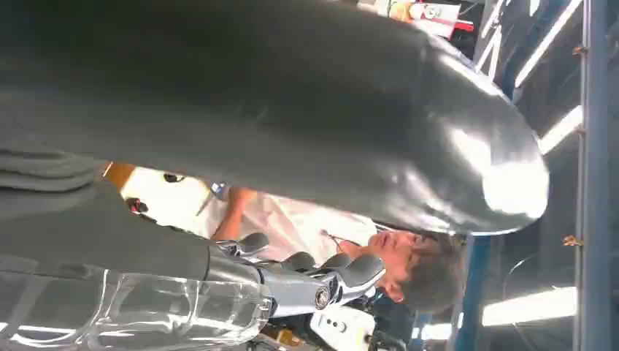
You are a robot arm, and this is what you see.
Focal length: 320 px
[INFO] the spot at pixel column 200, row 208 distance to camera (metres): 0.74
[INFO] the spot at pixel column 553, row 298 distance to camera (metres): 2.42
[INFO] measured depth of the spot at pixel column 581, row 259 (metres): 2.22
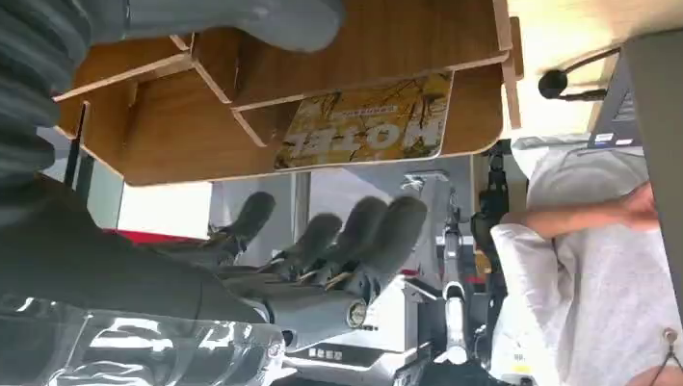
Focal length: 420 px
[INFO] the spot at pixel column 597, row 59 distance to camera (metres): 0.33
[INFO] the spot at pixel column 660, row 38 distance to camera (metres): 0.30
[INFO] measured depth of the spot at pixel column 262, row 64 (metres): 0.16
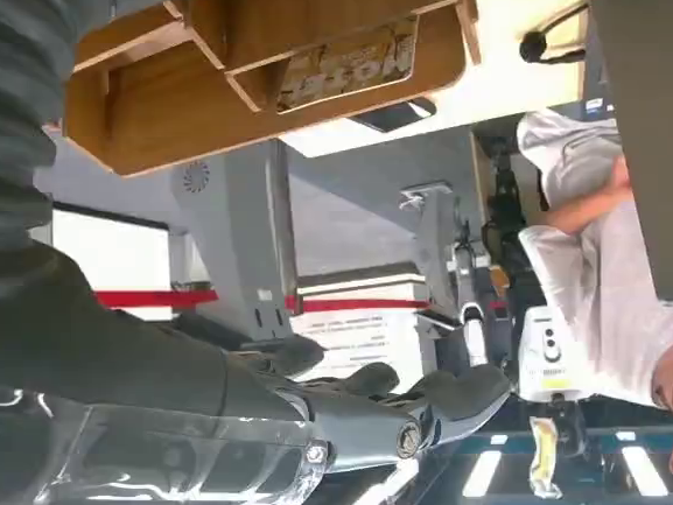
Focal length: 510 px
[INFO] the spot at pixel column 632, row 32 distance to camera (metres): 0.33
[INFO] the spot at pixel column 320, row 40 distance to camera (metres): 0.20
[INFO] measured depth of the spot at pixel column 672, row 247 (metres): 0.26
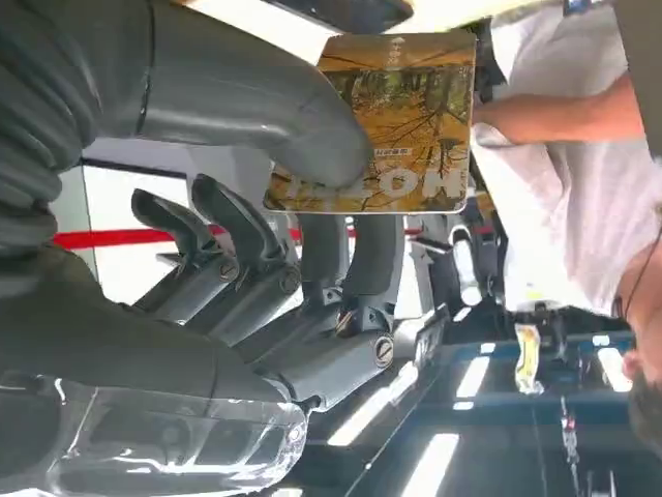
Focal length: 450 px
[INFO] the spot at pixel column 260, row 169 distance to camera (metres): 1.40
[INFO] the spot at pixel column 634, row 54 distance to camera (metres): 0.23
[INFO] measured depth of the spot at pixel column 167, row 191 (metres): 3.42
